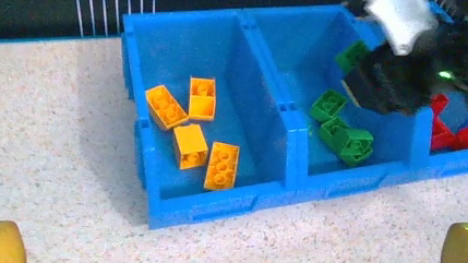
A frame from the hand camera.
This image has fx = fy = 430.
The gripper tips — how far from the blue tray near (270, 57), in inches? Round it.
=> approx. 16 inches
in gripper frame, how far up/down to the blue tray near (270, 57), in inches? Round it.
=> down: 5 inches
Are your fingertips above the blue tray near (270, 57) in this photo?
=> no
